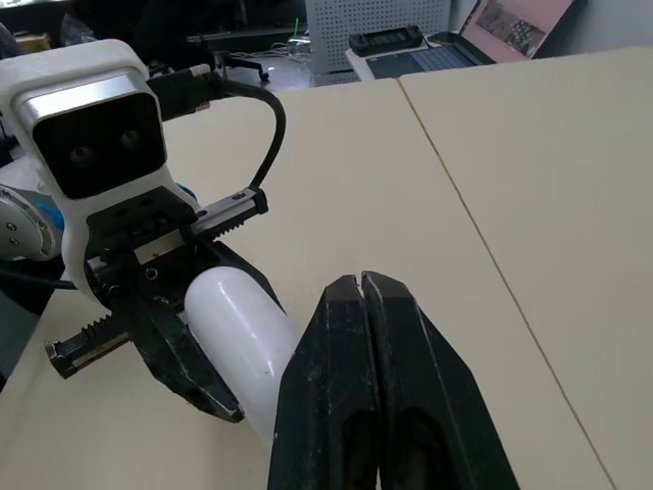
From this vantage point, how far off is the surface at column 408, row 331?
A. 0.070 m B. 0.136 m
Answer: A. 0.070 m
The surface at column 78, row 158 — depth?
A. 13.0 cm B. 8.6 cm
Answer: A. 13.0 cm
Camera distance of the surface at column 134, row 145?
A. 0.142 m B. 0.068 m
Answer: A. 0.142 m
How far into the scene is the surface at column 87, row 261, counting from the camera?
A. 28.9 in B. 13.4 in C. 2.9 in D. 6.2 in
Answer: D. 6.2 in
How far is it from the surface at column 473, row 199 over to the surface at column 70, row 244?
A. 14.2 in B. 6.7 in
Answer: A. 14.2 in
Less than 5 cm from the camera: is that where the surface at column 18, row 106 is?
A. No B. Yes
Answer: A. No
